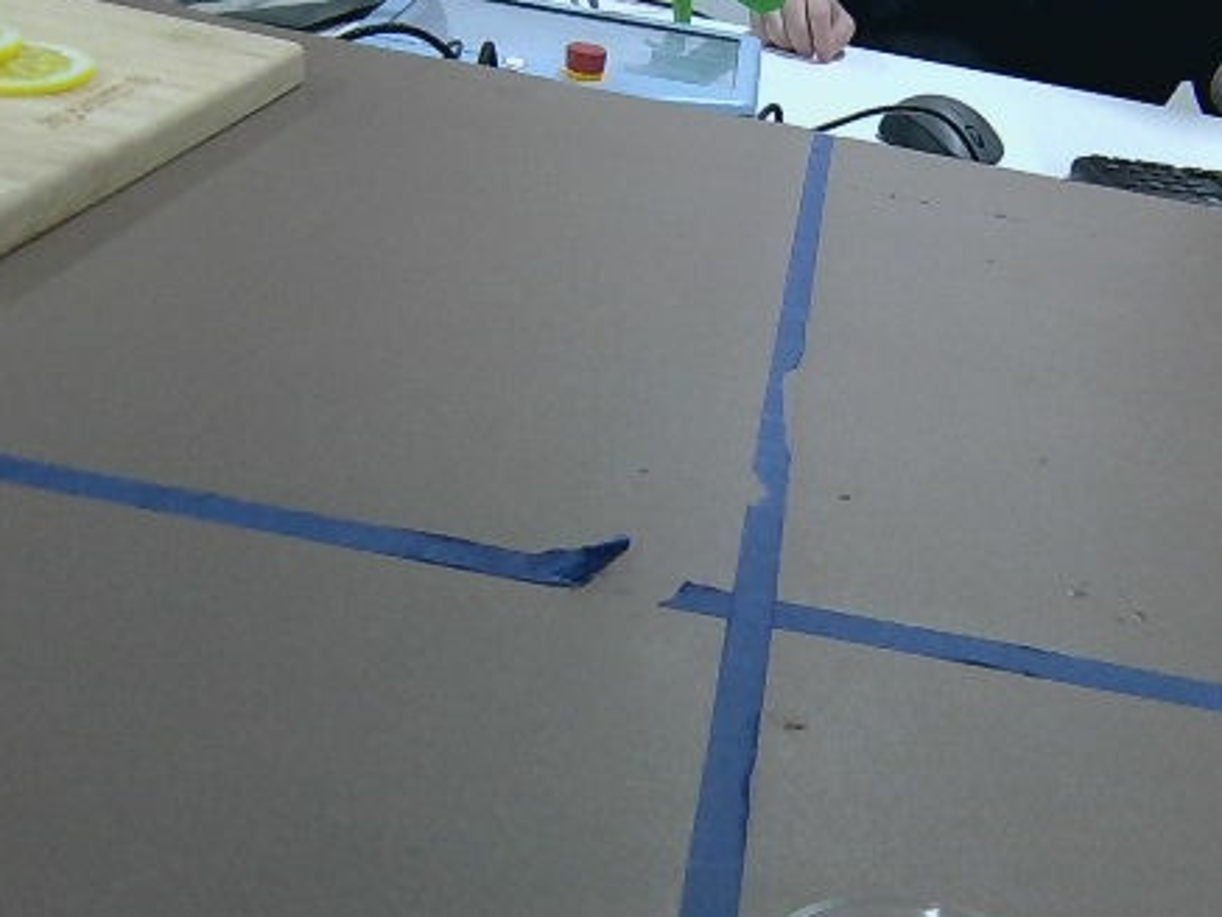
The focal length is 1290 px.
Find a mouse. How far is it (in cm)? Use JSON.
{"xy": [952, 132], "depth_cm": 98.0}
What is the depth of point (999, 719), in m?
0.285
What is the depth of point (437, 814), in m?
0.235
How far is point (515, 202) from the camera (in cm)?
49.8
